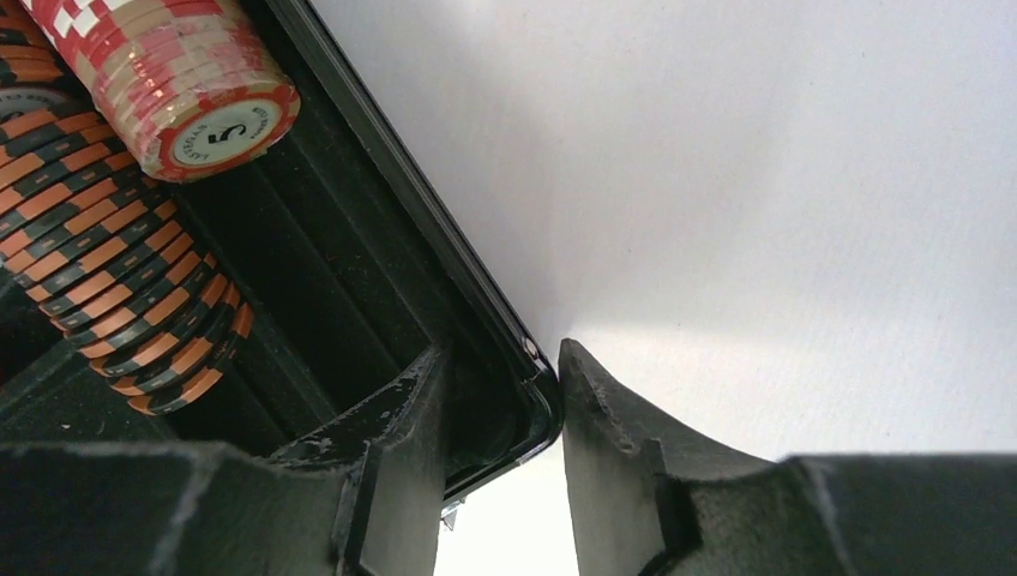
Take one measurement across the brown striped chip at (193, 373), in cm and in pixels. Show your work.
Physical size ≈ 3.2 cm
Edges: (146, 413), (250, 327)
Size in pixels = √((250 - 146)² + (413 - 327)²) = 135 px
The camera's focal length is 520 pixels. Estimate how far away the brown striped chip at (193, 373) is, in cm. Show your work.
Distance = focal length × physical size / size in pixels = 520 × 3.2 / 135 = 12.3 cm
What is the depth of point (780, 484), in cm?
3.5
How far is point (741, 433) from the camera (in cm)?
16.7
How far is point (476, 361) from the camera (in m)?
0.13
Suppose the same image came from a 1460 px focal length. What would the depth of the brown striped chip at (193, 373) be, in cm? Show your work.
Distance = focal length × physical size / size in pixels = 1460 × 3.2 / 135 = 34.6 cm
